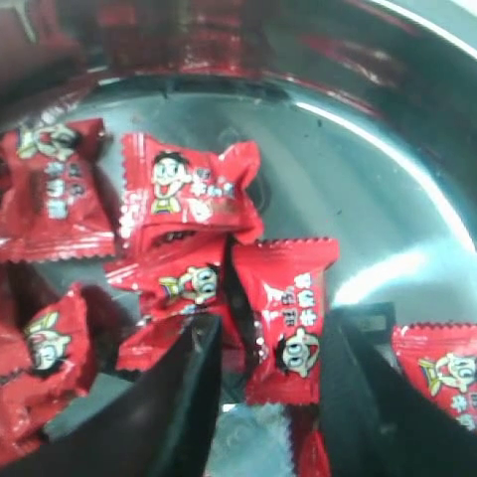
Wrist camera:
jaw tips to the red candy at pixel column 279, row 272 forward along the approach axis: 11 millimetres.
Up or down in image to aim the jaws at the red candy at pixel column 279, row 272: Up.
